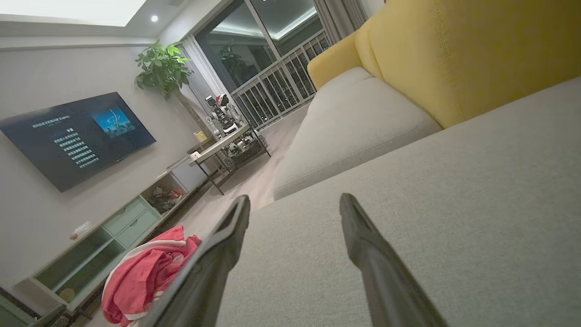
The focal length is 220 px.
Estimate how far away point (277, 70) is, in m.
3.408
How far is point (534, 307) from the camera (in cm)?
15.3
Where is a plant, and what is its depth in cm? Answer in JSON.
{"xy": [163, 67], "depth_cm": 283.4}
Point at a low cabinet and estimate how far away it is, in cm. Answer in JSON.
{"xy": [99, 236], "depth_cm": 179.2}
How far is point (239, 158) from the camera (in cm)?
287.5
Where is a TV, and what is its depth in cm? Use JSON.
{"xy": [77, 136], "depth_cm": 198.2}
